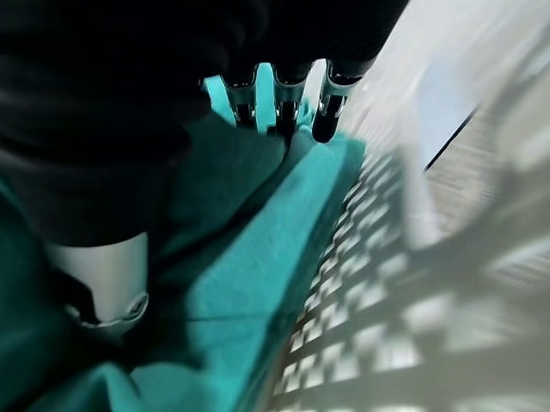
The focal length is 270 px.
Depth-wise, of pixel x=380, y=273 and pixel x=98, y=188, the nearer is pixel x=98, y=188.
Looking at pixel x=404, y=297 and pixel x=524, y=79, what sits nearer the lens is pixel x=524, y=79.
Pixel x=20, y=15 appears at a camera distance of 4 cm.
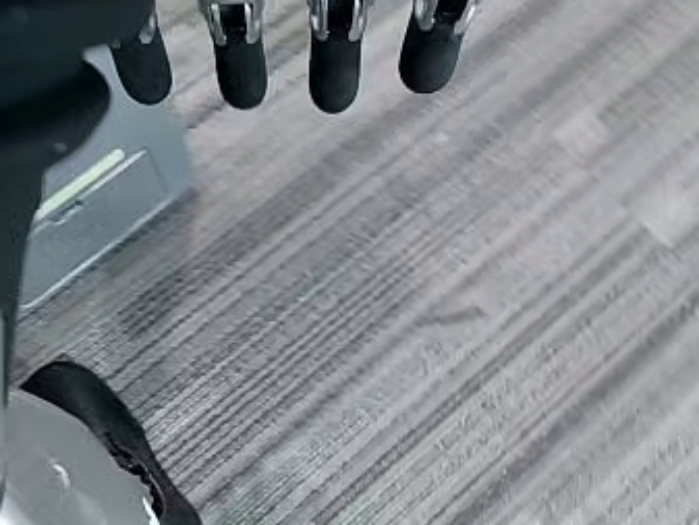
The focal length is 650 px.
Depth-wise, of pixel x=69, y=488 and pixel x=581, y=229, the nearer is pixel x=69, y=488.
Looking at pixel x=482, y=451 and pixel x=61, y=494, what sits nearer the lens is pixel x=61, y=494.
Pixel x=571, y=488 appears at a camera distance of 56 cm.
